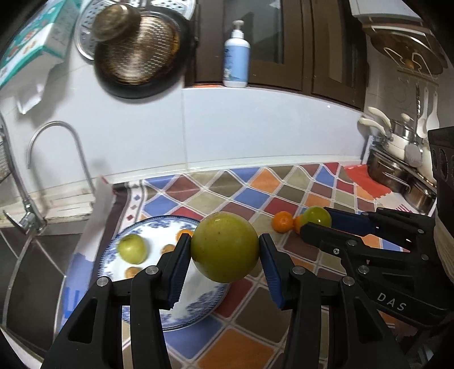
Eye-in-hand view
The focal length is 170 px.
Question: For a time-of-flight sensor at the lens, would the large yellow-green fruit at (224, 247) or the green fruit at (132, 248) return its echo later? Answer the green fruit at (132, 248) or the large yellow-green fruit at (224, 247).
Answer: the green fruit

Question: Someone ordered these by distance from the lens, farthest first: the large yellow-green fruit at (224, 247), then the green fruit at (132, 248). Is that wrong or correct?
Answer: wrong

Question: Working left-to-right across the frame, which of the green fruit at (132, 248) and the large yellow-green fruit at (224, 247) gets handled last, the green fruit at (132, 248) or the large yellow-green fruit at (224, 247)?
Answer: the large yellow-green fruit

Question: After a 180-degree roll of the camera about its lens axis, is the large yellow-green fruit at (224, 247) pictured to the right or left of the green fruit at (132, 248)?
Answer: left

